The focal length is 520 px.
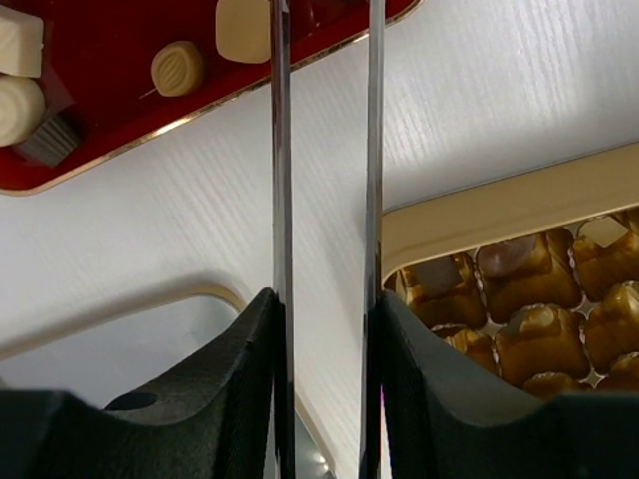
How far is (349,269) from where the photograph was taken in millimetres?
287

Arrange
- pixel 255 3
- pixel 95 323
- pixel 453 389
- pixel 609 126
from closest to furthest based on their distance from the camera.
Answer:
1. pixel 453 389
2. pixel 255 3
3. pixel 609 126
4. pixel 95 323

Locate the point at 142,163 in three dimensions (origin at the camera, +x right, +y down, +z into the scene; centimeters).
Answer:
(-8.9, -3.8, 26.4)

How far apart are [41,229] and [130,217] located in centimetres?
5.0

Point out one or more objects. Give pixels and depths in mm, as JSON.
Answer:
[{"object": "square gold tin", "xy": [536, 195], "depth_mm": 236}, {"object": "chocolate", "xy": [3, 37], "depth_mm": 222}, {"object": "small red tray", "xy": [113, 102], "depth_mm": 248}]

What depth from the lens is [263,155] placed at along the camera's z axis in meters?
0.259

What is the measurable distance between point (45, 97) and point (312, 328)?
0.183 meters

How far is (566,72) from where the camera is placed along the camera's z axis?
0.769 feet

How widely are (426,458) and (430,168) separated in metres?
0.210

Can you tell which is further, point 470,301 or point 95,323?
point 95,323

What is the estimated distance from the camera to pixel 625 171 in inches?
9.01

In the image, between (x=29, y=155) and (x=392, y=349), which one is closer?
(x=392, y=349)

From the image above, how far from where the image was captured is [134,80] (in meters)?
0.243

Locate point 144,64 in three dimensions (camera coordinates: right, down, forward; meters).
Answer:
(-0.080, -0.080, 0.240)

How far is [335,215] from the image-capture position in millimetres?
273

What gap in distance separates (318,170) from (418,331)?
0.536 feet

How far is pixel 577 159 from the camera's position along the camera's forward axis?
0.830ft

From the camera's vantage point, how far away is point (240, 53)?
0.738 feet
